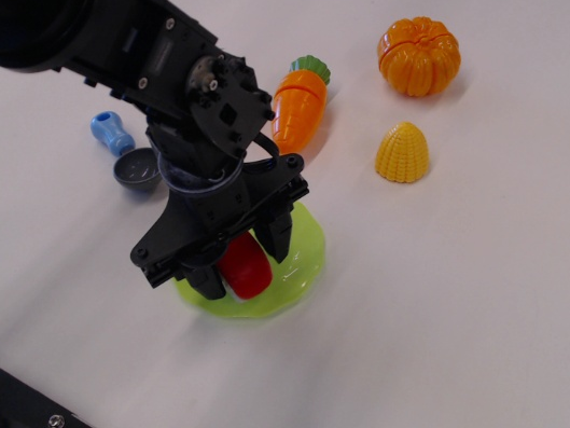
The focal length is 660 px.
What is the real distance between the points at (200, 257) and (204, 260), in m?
0.003
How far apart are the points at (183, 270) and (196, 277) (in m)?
0.012
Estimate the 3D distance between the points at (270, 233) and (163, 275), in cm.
6.3
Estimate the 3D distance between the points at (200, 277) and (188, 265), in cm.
1.4
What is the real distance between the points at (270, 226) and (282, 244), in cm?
2.7
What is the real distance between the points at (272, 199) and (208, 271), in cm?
5.1
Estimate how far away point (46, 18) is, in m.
0.171
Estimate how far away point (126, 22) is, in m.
0.208
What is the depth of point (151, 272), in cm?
34.3
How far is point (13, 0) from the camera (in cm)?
16.2
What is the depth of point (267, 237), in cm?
38.5
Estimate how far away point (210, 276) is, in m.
0.357
